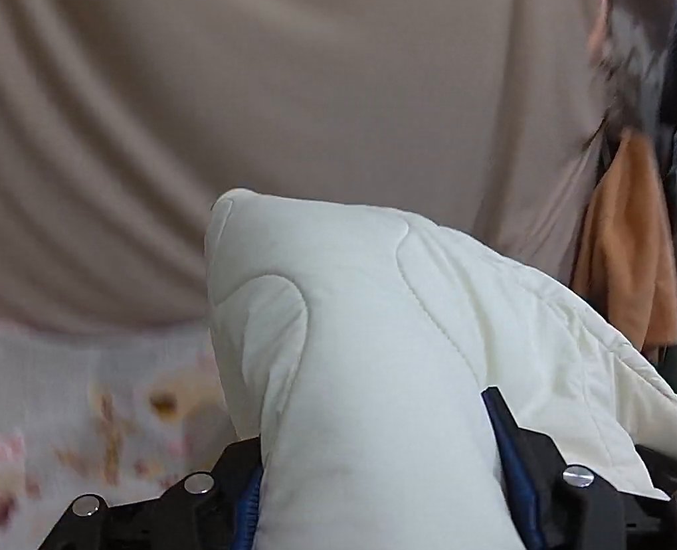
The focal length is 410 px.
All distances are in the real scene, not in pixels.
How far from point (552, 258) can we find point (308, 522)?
0.821 m

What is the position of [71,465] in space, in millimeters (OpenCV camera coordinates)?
(-318, 211, 364)

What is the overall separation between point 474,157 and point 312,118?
0.299 metres

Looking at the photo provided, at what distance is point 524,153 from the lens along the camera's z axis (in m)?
0.671

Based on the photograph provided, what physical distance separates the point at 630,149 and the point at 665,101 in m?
0.174

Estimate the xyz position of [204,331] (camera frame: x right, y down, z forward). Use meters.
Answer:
(-0.209, 0.084, 0.611)

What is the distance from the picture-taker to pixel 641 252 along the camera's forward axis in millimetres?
655

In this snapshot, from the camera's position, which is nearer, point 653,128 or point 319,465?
point 319,465

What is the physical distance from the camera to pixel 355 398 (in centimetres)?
8.9

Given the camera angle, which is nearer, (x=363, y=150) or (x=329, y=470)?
(x=329, y=470)

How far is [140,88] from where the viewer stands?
399 mm

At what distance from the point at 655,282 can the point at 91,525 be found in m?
0.899

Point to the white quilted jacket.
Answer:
(387, 368)

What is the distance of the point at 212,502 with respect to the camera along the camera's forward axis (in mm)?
72

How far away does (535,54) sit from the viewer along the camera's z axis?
59.8cm

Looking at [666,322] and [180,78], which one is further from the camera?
[666,322]

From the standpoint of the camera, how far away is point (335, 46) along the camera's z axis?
469mm

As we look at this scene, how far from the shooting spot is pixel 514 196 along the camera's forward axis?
27.45 inches
